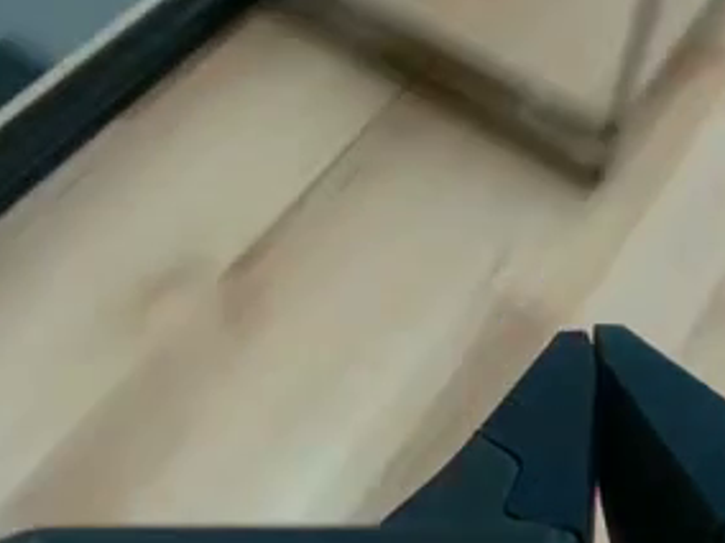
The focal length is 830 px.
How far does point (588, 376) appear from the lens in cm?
8.7

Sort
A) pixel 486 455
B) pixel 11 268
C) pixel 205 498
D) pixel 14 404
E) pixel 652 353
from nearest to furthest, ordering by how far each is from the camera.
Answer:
1. pixel 486 455
2. pixel 652 353
3. pixel 205 498
4. pixel 14 404
5. pixel 11 268

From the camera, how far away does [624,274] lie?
13.64 inches

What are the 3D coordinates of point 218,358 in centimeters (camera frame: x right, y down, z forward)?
(-5.5, 3.4, 34.5)

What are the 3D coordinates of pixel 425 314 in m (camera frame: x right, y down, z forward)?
(0.027, 0.018, 0.346)

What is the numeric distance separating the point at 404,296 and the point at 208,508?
4.29 inches

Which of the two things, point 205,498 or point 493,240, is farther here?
point 493,240

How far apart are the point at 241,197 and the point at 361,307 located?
77 mm

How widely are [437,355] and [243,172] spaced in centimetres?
12.5

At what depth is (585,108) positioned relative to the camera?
333mm

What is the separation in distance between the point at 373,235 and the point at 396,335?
1.89 inches

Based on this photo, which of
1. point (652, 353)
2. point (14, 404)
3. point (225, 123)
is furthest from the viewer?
point (225, 123)

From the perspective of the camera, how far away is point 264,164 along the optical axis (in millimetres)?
386

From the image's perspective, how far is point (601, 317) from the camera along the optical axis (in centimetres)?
33.8

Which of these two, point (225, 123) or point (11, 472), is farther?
point (225, 123)

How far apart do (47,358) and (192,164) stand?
0.333 feet

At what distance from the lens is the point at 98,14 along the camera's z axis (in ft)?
5.338

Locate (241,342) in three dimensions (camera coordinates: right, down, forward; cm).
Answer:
(-4.7, 2.8, 34.7)

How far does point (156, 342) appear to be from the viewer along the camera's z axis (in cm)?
35.0

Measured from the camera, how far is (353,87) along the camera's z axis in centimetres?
40.4

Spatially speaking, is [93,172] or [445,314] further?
[93,172]

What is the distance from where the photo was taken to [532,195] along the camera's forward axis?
1.209ft

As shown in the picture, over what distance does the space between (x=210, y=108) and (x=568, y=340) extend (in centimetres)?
33.0
